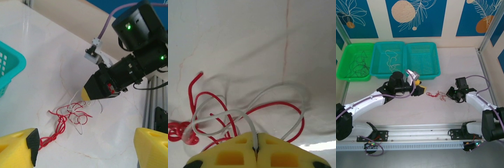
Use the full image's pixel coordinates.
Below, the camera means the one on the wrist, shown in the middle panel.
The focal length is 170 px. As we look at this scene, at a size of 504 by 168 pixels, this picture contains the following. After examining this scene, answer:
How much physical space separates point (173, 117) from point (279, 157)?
0.154 meters

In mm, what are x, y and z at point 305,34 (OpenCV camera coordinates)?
(33, -30, 104)

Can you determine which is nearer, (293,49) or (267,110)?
(293,49)

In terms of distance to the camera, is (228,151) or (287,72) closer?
(228,151)

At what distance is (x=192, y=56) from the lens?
0.155 meters

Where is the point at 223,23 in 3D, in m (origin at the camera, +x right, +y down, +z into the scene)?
(-0.021, -0.046, 0.131)

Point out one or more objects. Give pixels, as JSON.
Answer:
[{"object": "white cable", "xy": [227, 113]}]

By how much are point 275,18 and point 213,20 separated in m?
0.052

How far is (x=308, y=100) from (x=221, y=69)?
7.2 centimetres

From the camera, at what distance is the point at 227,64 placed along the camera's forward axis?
0.454 feet

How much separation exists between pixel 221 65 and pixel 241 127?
0.176ft

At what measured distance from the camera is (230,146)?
0.076m

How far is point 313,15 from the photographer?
9.9 centimetres

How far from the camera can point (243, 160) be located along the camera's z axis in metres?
0.071

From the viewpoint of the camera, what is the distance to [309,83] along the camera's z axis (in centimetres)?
11.0

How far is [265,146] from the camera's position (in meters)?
0.075

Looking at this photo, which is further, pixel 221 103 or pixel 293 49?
pixel 221 103

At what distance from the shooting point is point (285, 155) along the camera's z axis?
72 millimetres
